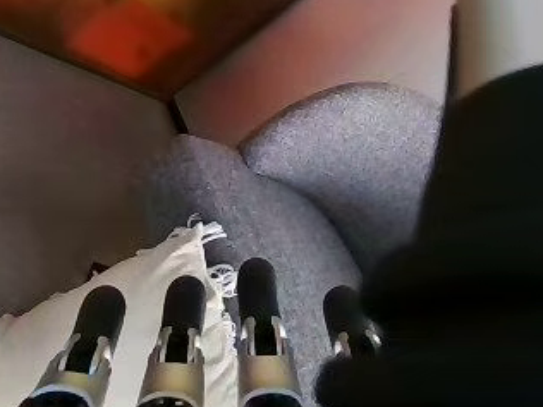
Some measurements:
Query: Is it more than 720 millimeters from the camera to point (311,182)? Return a boolean.
Result: True
Query: For this image, determine the depth of point (128,109). Answer in a sentence.
Result: The estimated depth of point (128,109) from the camera is 1476 millimeters.
Query: Calculate the distance from point (128,109) to point (100,59). Answer in a sentence.
Result: The distance from point (128,109) to point (100,59) is 159 millimeters.
Query: Work out which of point (100,59) and point (274,188) is closer to the camera. Answer in a sentence.
Result: Looking at point (100,59) and point (274,188), the camera sits closer to point (274,188).
Query: Is point (9,91) more distant from the camera than 540 millimeters? Return a boolean.
Result: True
Query: Which is nearer to the camera, would you say: point (153,229) or point (66,270)? Answer in a sentence.
Result: Of point (153,229) and point (66,270), the one in front from the camera's view is point (153,229).
